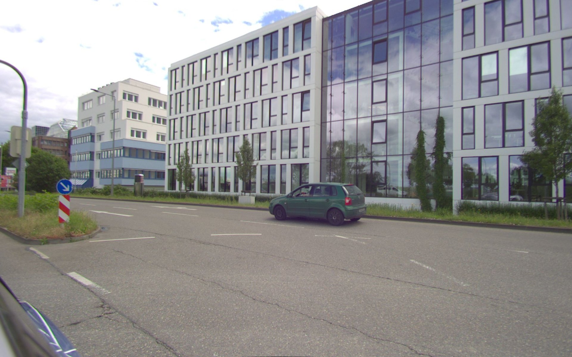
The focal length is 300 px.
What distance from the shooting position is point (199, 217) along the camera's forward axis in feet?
41.9

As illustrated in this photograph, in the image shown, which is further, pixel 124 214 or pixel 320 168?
pixel 320 168

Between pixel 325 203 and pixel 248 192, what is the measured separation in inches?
702

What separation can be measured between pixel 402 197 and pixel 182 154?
28.9 meters

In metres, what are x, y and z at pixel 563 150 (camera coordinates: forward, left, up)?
(13.91, -13.18, 1.23)

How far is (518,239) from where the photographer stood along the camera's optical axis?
24.3 ft

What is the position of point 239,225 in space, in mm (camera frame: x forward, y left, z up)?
(10464, 1500, -1636)

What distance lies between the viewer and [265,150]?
3173cm

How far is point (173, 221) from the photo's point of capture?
11.7 meters

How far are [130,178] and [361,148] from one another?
4178 centimetres

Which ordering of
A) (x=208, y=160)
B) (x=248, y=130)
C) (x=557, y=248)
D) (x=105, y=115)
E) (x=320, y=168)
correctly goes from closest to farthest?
(x=557, y=248) → (x=320, y=168) → (x=248, y=130) → (x=208, y=160) → (x=105, y=115)

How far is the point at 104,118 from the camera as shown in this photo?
58864 mm

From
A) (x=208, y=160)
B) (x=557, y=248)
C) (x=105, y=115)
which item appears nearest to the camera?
(x=557, y=248)

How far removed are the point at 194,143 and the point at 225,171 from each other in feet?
24.8

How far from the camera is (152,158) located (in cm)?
5768

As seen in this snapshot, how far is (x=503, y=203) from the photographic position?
64.4 feet

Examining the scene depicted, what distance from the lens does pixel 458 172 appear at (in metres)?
21.2

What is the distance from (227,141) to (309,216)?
26.7 metres

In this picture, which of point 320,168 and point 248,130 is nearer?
point 320,168

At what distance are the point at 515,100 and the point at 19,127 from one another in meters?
26.9

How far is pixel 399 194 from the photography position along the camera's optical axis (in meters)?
24.9

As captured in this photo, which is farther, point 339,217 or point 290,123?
point 290,123

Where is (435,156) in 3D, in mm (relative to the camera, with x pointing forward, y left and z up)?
(23157, -11999, 1608)
